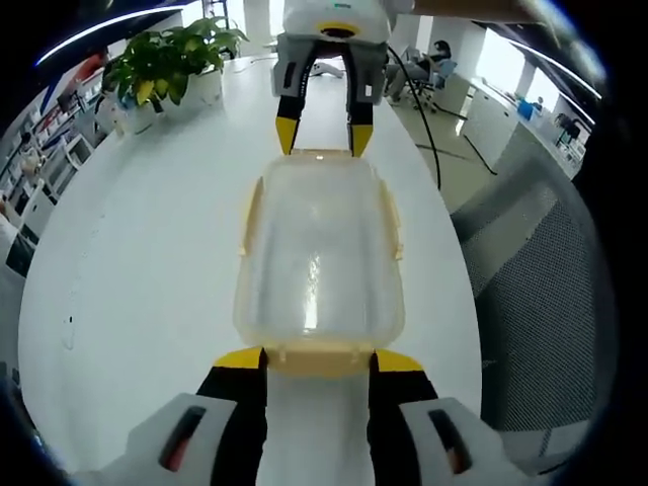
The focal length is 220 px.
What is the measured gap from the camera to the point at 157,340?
0.167 metres

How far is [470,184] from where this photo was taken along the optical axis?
154.9 centimetres

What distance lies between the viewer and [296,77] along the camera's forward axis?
13.9cm

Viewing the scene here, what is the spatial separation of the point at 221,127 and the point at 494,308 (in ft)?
1.981

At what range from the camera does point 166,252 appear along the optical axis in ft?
0.722

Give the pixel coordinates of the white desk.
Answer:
[132, 252]

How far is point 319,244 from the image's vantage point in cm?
19.4

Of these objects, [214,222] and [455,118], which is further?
[455,118]

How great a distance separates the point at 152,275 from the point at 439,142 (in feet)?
8.392

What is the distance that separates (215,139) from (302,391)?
0.438 metres

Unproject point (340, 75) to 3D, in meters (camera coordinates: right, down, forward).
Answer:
(0.072, -0.635, 0.585)

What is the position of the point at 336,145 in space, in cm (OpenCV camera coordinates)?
(2.7, -17.7, 33.2)

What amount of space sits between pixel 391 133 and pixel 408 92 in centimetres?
318.7

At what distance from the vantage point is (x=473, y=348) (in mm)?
174

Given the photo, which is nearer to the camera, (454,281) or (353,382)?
(353,382)

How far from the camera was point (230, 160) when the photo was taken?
0.308 metres

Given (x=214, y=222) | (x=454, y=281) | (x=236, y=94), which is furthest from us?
(x=236, y=94)

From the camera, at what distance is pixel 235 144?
33.3cm
